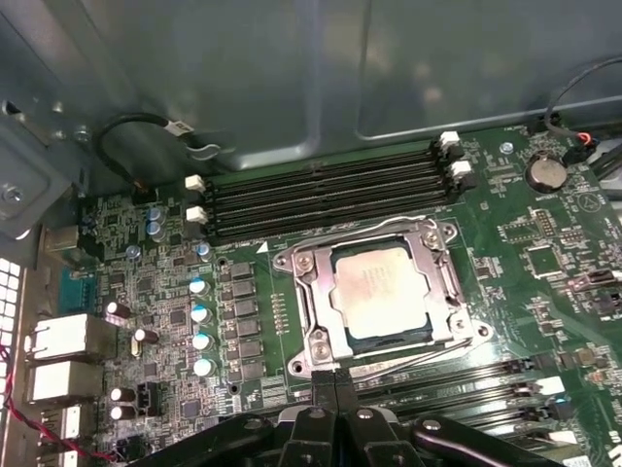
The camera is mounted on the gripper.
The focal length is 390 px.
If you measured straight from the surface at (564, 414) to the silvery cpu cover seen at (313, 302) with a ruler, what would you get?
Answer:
Estimated: 119mm.
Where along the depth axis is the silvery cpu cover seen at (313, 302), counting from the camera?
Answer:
198mm.
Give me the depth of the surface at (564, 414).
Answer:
Looks like 160mm.
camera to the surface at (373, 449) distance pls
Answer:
Approximately 92mm.
